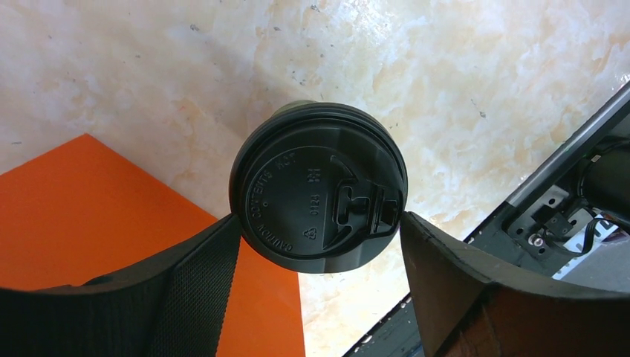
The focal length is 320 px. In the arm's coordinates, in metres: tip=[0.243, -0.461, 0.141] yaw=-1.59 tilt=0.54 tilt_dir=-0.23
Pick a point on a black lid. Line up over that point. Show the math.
Black lid: at (318, 178)
Going straight down, the gripper lands at: (319, 218)
Offset right in the image ≈ 0.000 m
Offset up in the image ≈ 0.020 m
Image right, in the arm's axes = (cos(yaw), sin(yaw)) = (cos(-1.59), sin(-1.59)) = (-0.019, -1.000)
Image up, in the arm's axes = (-sin(yaw), cos(yaw)) = (1.000, -0.019)
Move = offset right × image right + offset up × image up = 0.000 × (-0.019, -1.000) + 0.020 × (1.000, -0.019) = (0.020, 0.000) m
New position = tip + move = (0.243, -0.461) + (0.020, 0.000) = (0.263, -0.461) m
Distance to move = √(0.020² + 0.000²) = 0.02000 m
Already lined up (within 0.02 m)? 0.02000 ≥ 0.02, so no
